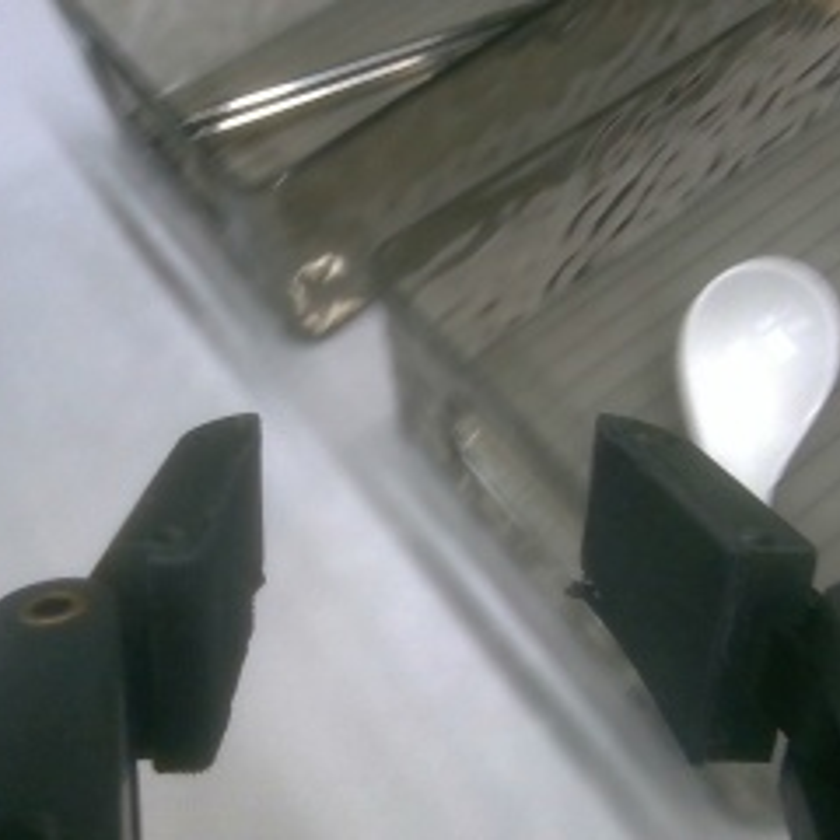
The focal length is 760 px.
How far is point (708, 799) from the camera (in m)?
0.188
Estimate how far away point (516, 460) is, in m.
0.157
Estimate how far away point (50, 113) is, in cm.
33.4
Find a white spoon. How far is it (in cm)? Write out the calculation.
Position in the image: (761, 341)
Endpoints: (684, 325), (821, 403)
Span in pixels = √((821 − 684)² + (403 − 325)²) = 158 px
Physical span ≈ 4.3 cm
Depth = focal length × physical span / span in pixels = 760 × 4.3 / 158 = 20.7 cm
